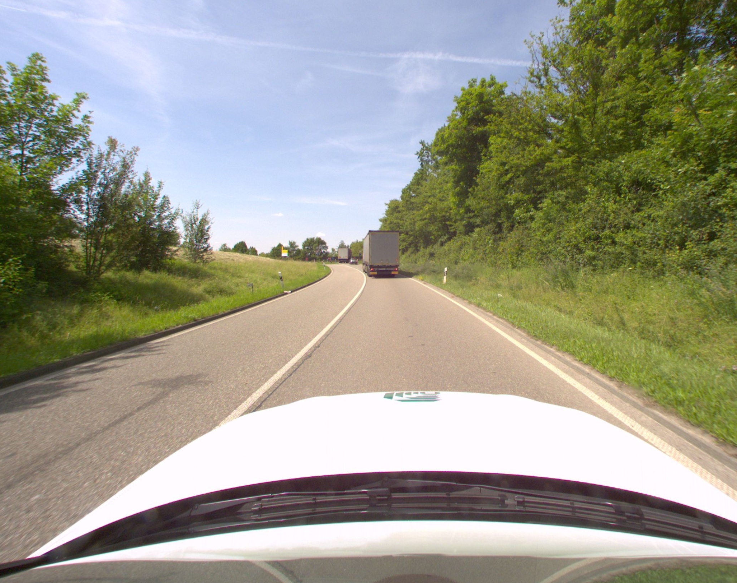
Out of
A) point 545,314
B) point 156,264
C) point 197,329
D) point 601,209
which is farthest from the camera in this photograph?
point 156,264

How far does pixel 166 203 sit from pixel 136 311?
7642mm

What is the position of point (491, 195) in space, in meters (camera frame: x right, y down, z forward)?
(8.32, -6.37, 22.13)

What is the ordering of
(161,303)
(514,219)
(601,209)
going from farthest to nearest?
(514,219) > (161,303) > (601,209)

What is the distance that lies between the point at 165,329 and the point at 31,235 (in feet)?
18.8

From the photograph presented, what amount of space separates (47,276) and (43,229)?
2873mm

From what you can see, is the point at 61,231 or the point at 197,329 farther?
the point at 61,231

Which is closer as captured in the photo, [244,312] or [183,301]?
[244,312]

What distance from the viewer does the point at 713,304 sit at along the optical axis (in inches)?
204

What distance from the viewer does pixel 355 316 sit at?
32.0ft

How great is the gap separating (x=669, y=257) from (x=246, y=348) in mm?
8790

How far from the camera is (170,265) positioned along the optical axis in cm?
1799

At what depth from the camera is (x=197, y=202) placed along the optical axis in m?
21.4

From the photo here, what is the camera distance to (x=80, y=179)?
12.5 m

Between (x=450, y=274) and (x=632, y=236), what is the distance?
15.3 metres

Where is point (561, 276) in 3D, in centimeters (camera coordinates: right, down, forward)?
(591, -43, 1001)

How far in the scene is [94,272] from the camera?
13.4 meters

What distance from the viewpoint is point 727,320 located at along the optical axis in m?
4.62

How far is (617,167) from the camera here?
10.7m

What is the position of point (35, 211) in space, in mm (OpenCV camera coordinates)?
(-10413, -2560, 12146)

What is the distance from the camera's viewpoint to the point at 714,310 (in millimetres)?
5116

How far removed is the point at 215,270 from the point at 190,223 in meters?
3.75

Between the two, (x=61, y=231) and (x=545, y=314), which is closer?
(x=545, y=314)
